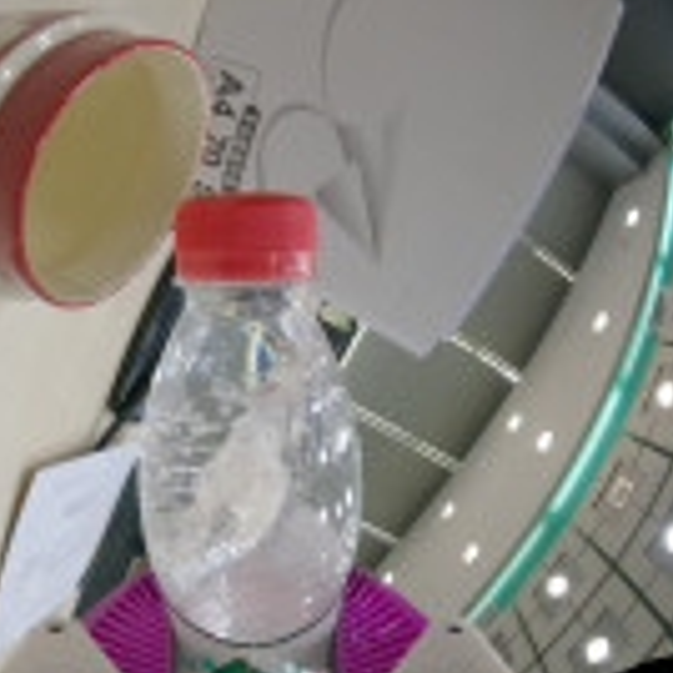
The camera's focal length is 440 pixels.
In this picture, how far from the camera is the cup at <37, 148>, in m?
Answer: 0.06 m.
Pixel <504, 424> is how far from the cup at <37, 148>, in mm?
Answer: 5037 mm.
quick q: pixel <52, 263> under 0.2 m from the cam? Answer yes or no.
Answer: Yes.
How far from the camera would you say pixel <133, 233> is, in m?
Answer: 0.13 m.
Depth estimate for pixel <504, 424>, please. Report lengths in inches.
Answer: 181 in.
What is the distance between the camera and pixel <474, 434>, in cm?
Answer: 515 cm.
